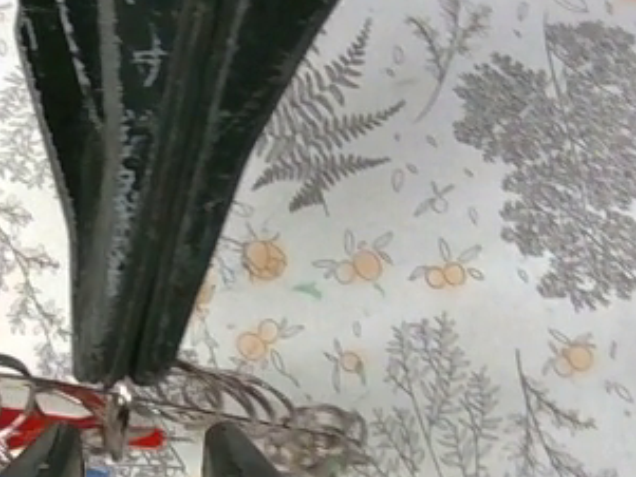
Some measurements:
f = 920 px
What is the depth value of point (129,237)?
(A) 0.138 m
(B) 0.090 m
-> A
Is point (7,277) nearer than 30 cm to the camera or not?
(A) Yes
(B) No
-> B
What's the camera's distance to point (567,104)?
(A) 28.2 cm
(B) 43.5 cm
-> B
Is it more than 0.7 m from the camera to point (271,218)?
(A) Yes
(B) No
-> B
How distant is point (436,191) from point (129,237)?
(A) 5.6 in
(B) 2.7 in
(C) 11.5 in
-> C
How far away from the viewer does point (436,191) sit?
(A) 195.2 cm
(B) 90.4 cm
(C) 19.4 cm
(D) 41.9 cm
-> D
